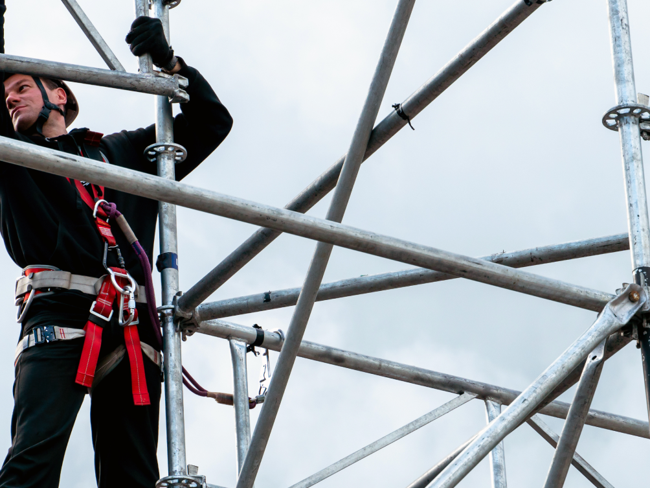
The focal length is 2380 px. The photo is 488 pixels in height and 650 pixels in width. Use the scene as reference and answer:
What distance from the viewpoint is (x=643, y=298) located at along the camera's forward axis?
1072 cm

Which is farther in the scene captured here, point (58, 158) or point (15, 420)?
point (15, 420)

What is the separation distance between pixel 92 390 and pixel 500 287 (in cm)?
268

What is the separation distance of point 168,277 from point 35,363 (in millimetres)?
1657

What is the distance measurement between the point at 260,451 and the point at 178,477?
19.8 inches

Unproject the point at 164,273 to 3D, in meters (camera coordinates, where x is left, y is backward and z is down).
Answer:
(0.90, -13.23, 0.17)

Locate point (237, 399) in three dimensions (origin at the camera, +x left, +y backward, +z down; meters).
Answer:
(0.54, -14.66, 0.96)

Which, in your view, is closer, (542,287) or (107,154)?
(542,287)

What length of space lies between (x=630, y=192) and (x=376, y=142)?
1618 millimetres

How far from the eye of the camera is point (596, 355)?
35.9 ft

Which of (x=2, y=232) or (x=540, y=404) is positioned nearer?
(x=540, y=404)

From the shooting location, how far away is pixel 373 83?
36.9 feet

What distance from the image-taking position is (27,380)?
38.1 feet

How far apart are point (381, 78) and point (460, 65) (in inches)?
31.1

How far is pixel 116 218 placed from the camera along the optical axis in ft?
41.4

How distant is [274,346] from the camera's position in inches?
594

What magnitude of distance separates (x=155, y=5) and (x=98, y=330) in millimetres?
3237

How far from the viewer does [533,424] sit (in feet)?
51.6

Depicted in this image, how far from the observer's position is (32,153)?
9265mm

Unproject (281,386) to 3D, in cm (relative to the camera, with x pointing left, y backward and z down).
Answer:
(21, -1155, 69)

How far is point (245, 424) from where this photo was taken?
14.5 meters
